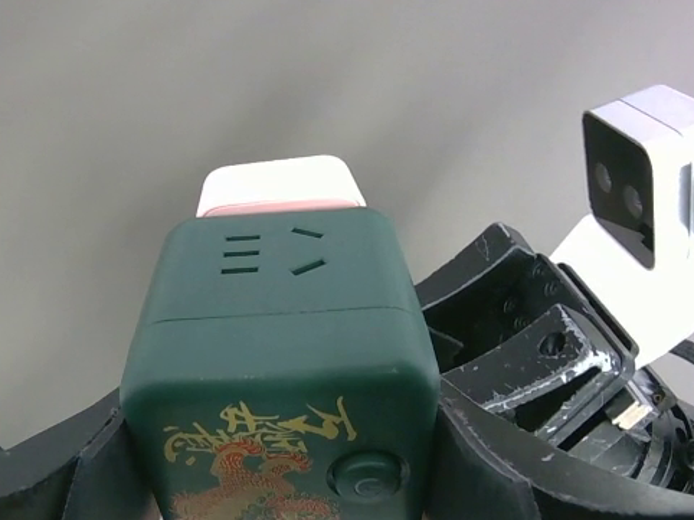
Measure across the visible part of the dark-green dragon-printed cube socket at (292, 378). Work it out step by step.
Real size ≈ 5.6 cm
Edges: (122, 385), (437, 373)
Size in pixels = √((437 − 122)² + (385 − 373)²) = 315 px
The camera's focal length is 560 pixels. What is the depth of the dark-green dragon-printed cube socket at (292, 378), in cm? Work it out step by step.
Distance = focal length × real size / size in pixels = 560 × 5.6 / 315 = 10.0 cm
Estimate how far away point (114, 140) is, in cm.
32.1
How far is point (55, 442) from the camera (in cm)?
9.2
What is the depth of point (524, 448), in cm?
9.0
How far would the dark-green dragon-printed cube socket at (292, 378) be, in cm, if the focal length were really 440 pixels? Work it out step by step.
Distance = focal length × real size / size in pixels = 440 × 5.6 / 315 = 7.8 cm
